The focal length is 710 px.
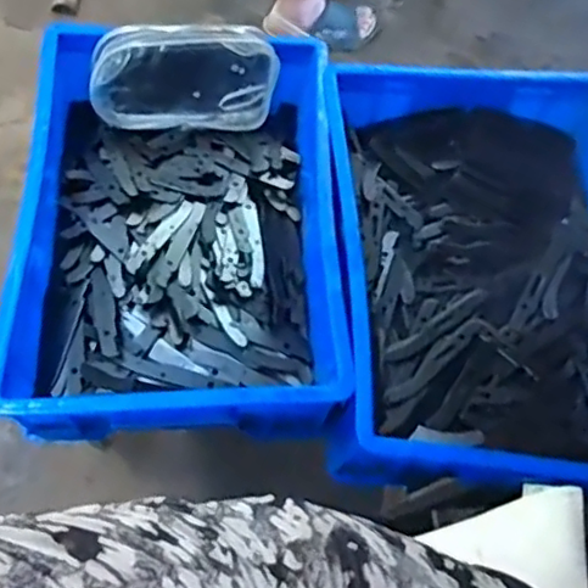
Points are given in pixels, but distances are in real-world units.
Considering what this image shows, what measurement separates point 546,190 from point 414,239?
0.497ft

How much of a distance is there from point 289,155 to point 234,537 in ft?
1.798

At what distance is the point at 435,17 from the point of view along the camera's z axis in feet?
5.703

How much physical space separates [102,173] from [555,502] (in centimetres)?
51.4

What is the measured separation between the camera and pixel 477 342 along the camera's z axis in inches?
28.49

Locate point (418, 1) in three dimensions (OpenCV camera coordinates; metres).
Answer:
(0.308, -0.740, 1.776)

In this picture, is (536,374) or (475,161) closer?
(536,374)

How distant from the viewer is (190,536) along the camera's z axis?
0.902ft

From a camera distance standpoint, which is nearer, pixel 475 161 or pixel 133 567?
pixel 133 567

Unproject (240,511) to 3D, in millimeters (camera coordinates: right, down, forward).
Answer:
(-25, 94, 318)

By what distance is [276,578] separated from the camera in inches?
11.56

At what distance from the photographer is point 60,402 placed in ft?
1.883

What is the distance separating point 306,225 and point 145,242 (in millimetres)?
171

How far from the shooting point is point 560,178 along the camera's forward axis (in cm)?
79.0

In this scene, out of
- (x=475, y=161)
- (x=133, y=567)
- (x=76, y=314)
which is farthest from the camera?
(x=475, y=161)

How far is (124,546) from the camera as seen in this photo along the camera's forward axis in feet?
0.804

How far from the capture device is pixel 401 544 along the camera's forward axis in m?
0.374

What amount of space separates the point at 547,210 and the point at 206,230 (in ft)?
1.172

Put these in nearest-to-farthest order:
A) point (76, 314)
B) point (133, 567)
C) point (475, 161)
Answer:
point (133, 567)
point (76, 314)
point (475, 161)

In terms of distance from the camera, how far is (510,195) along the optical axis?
0.771 meters

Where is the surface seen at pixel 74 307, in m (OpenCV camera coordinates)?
(-0.214, 0.012, 0.676)

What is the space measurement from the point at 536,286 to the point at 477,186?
11.9 cm
